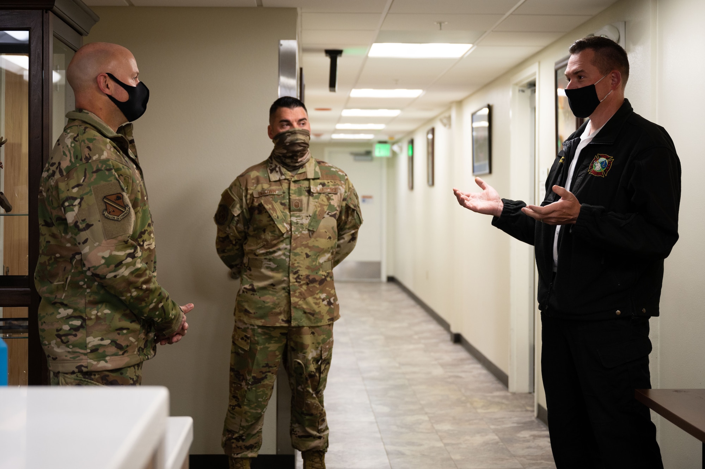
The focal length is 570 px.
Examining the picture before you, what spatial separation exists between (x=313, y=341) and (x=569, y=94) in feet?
4.66

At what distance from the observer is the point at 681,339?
241 cm

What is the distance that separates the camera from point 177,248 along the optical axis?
116 inches

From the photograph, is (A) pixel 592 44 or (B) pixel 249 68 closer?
(A) pixel 592 44

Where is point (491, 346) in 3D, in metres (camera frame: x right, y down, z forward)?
(1.19, 0.97, 4.91)

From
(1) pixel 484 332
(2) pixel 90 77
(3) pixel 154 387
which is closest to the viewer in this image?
(3) pixel 154 387

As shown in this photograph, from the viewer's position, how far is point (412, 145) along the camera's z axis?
8.94 m

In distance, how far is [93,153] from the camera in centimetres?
157

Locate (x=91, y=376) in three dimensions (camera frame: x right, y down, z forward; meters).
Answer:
(-0.72, 0.39, 1.57)

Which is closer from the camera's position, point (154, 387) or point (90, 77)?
point (154, 387)

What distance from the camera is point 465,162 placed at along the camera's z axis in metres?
5.70

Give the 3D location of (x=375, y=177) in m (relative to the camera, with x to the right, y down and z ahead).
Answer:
(0.44, -1.12, 11.14)

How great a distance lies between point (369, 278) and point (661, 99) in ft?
29.4

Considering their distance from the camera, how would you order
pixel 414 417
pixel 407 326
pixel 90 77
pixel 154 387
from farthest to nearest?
pixel 407 326, pixel 414 417, pixel 90 77, pixel 154 387

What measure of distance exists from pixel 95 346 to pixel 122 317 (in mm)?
103

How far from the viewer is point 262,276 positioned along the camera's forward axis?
247 cm

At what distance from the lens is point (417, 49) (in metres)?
3.86

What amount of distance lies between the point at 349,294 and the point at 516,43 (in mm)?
6268

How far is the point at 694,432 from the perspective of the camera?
134cm

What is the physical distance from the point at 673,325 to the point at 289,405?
1842 mm

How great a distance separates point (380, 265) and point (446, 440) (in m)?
7.90

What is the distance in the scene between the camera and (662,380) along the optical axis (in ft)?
8.32

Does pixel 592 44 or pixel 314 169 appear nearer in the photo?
pixel 592 44
